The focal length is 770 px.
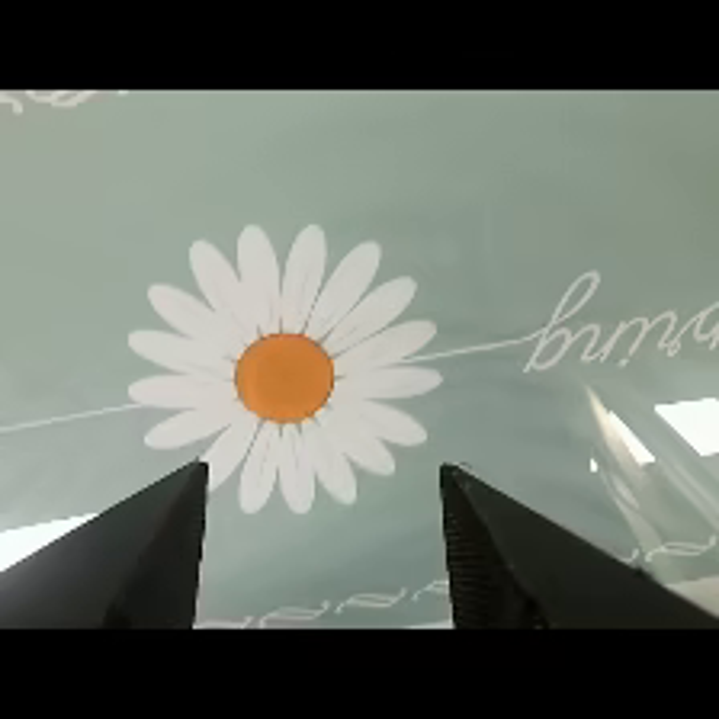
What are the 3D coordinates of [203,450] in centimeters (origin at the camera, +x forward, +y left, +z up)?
(31.0, 5.3, -3.2)

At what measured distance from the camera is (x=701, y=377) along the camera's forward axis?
315mm

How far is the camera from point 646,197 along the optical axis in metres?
0.28

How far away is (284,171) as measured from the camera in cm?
27.0

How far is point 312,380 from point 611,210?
0.421 ft

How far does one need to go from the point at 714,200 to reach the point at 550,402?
3.82 inches

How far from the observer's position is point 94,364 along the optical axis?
0.29 meters

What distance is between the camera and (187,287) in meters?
0.28

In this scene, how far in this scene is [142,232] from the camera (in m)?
0.27

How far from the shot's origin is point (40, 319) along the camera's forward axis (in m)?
0.28

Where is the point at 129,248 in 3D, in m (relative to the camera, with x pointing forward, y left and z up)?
(0.276, 0.073, 0.044)

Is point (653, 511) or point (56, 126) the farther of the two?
point (653, 511)

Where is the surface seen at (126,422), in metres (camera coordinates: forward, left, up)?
(0.303, 0.082, -0.020)

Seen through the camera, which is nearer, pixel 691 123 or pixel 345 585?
pixel 691 123

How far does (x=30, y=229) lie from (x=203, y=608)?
0.576 ft

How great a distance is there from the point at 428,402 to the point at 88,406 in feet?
0.44

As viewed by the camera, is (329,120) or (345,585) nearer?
(329,120)

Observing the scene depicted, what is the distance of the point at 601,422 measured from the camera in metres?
0.32

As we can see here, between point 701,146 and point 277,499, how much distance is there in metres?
0.21

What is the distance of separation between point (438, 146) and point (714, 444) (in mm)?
176

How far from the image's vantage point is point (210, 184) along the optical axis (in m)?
0.27
